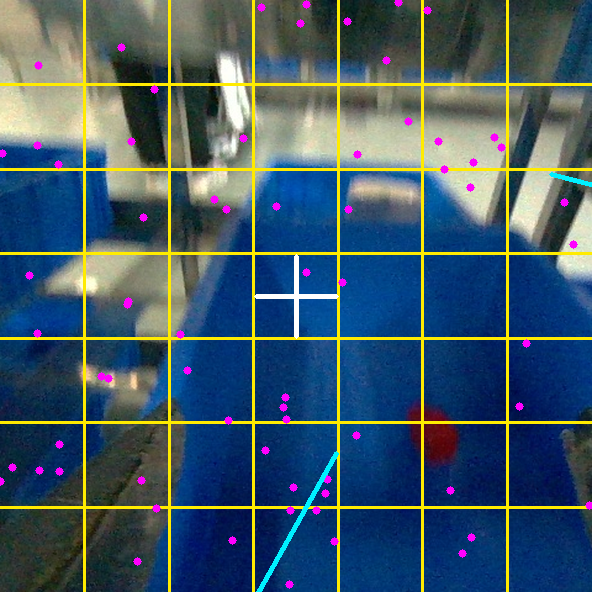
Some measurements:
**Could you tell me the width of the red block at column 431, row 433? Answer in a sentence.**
The span of the red block at column 431, row 433 from edge to edge is 5 cm.

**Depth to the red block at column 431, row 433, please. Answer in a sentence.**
The red block at column 431, row 433 lies at roughly 49 cm from the camera.

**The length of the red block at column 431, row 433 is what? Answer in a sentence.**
The true length of the red block at column 431, row 433, not its pixel size, is 7 cm.

